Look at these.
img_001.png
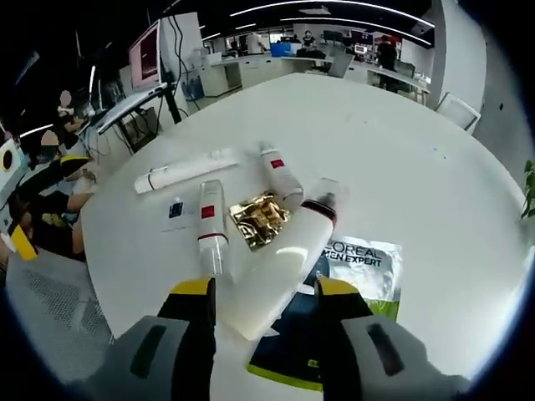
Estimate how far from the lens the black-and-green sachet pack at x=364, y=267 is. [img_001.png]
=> Around 14.5 cm
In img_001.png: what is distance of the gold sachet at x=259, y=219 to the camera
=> Around 20.1 cm
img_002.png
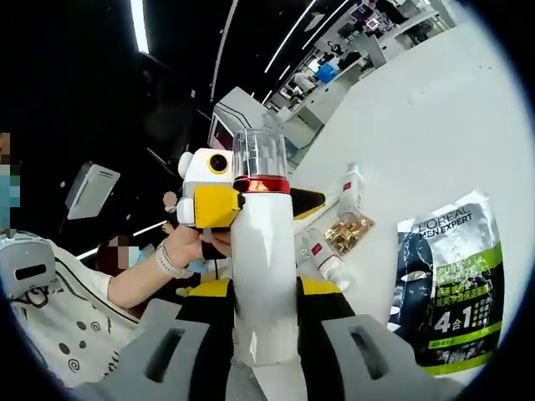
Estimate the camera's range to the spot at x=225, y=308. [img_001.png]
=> Around 11.2 cm
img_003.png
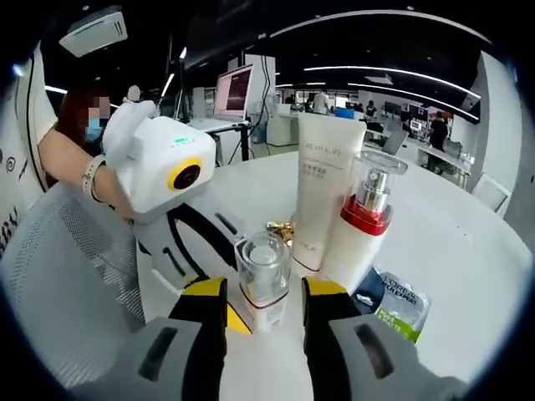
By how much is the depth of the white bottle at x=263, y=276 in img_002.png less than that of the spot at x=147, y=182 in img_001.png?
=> 15.0 cm
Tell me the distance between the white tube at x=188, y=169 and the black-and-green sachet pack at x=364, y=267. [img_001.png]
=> Around 27.0 cm
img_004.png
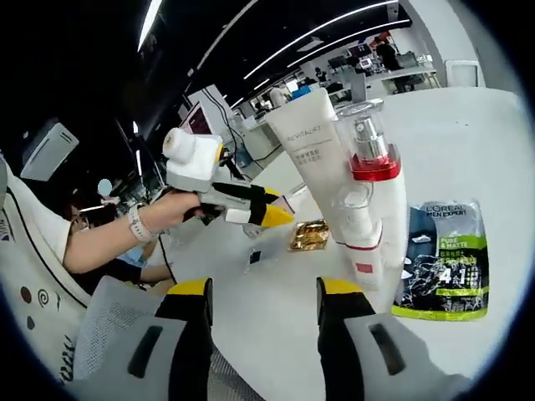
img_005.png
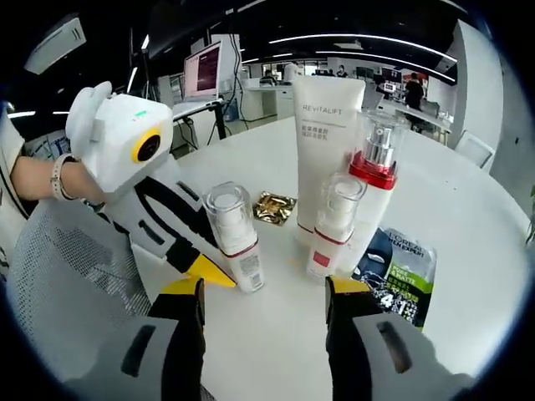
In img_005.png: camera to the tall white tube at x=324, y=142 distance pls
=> Around 12.8 cm
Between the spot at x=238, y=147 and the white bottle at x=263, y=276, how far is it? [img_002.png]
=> Around 8.1 cm
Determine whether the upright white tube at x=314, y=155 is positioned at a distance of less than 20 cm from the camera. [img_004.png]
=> Yes
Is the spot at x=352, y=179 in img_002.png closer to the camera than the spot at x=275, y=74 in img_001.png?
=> Yes
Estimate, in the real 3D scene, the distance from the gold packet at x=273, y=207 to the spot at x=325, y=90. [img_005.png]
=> Around 19.5 cm
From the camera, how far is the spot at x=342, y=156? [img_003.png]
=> Around 12.0 cm
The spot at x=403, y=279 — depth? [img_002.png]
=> Around 11.5 cm
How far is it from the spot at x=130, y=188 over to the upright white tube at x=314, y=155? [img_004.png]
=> Around 477.8 cm
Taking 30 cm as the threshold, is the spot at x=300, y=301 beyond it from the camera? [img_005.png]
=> No
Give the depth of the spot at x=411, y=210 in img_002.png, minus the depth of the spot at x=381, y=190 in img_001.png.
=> -5.5 cm
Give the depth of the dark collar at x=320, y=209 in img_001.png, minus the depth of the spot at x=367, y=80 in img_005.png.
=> -323.1 cm
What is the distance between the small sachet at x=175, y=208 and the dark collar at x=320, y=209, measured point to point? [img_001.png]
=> Around 19.2 cm
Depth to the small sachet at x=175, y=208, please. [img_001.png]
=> Around 22.7 cm
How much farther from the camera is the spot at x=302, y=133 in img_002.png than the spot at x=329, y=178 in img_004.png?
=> 341.4 cm
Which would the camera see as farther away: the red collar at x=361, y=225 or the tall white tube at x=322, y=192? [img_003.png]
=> The tall white tube
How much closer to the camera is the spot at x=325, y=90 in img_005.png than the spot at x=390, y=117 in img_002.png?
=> 18.8 cm
